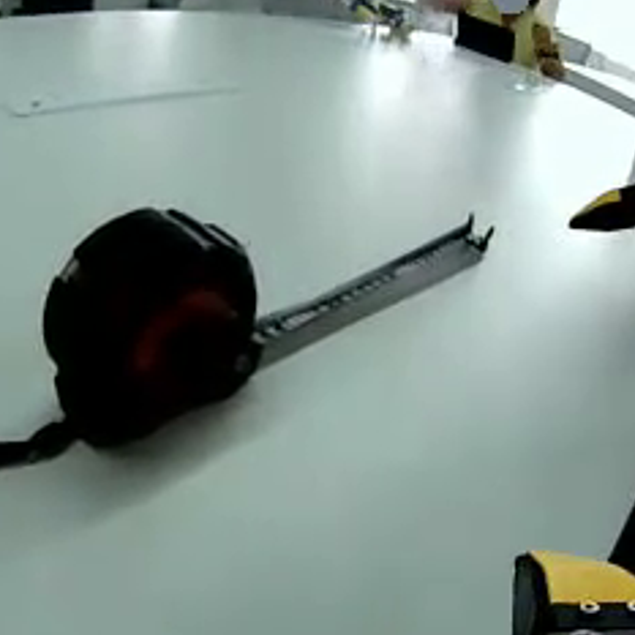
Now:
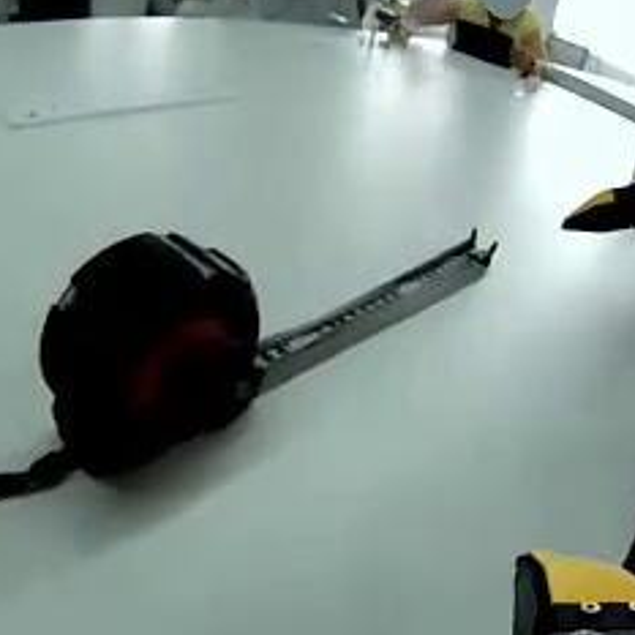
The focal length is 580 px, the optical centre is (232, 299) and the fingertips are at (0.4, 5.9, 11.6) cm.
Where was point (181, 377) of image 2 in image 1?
[179, 346]
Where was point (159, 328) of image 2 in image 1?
[158, 298]
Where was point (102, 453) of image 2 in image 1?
[102, 423]
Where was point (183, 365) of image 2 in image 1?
[182, 334]
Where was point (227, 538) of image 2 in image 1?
[225, 508]
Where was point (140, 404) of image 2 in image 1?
[139, 372]
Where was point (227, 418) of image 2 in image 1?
[226, 391]
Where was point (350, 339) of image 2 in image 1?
[347, 318]
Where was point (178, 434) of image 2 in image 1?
[177, 406]
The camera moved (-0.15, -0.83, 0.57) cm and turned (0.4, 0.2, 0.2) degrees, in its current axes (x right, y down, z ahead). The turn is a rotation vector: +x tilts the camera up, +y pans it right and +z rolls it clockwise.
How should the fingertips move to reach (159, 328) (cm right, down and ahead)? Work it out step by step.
Same point in image 1: (158, 298)
Lens distortion: small
Without the rotation = (158, 298) rotated by (-0.4, -0.2, -0.2) degrees = (156, 302)
Parallax in y = 302 - 328 = -26 px
Pixels from centre = 302 - 299 = 3 px
Depth = (focal length * move down - pixels from centre * move ahead) / parallax = (580 * (-0.83) - 3 * 0.57) / (-26) = (-481.4 - 1.71) / (-26) = -483.11 / (-26) = 18.6 cm
Right of the camera = (x - centre x) * depth / focal length = (159 - 232) * 18.6 / 580 = -2.3 cm
Down from the camera = (y - centre y) * depth / focal length = (328 - 299) * 18.6 / 580 = 0.9 cm
Offset = (right, down, depth) - fingertips = (-2.3, 0.9, 18.6) - (0.4, 5.9, 11.6) = (-2.7, -5.0, 7.0) cm
Between the fingers? no
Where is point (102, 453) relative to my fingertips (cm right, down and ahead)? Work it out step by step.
Same point in image 1: (102, 423)
Lens distortion: too large to triangulate
Depth by eye ~ 21.0 cm
Right of the camera ~ -4.9 cm
Down from the camera ~ 5.8 cm
Offset = (right, down, depth) - fingertips = (-4.9, 5.8, 21.0) - (0.4, 5.9, 11.6) = (-5.3, -0.1, 9.4) cm
Between the fingers? no
